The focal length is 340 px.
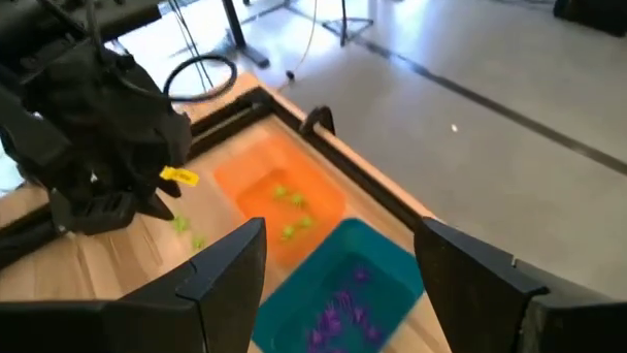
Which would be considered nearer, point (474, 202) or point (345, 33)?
point (474, 202)

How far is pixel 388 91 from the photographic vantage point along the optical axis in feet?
6.759

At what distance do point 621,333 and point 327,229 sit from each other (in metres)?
0.453

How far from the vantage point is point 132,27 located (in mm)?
836

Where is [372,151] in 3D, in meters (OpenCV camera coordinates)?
(0.311, -0.133, 1.754)

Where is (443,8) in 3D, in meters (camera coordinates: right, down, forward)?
(1.046, -1.344, 2.648)

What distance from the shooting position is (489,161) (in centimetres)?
160.2

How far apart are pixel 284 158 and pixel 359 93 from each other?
160.2 centimetres

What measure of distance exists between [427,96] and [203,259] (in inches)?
82.21

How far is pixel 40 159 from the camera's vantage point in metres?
0.467

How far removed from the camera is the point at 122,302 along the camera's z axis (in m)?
0.039

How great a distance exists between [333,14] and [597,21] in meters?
1.850

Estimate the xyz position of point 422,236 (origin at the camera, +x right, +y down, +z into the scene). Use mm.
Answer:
(32, 18, 100)

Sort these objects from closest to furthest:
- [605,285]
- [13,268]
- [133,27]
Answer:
[13,268] < [133,27] < [605,285]

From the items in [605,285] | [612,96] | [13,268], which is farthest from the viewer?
[612,96]

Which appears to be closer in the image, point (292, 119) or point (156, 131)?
point (156, 131)

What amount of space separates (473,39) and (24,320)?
2.713 metres

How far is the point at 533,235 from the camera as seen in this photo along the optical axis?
1.331m

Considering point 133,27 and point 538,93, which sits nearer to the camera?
point 133,27

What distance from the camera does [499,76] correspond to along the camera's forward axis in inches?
78.94

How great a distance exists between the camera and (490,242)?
134.0 cm

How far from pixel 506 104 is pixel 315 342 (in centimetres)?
189.3

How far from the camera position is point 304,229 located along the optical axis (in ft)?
1.634
